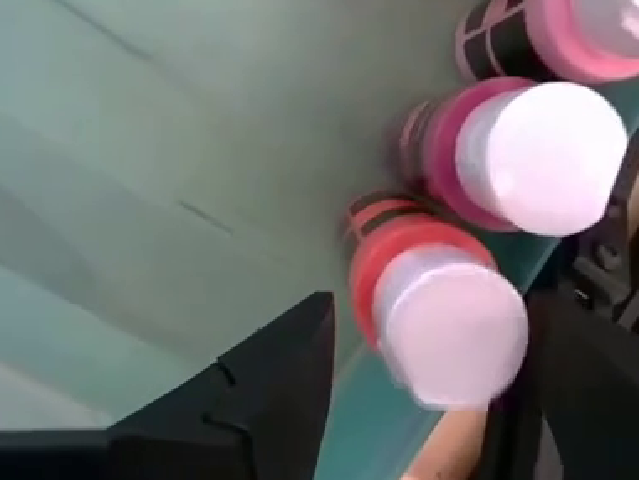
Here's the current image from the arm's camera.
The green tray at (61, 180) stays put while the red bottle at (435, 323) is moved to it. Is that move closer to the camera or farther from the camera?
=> farther
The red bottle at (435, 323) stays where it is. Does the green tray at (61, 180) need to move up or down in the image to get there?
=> down
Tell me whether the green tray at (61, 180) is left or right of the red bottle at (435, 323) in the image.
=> left
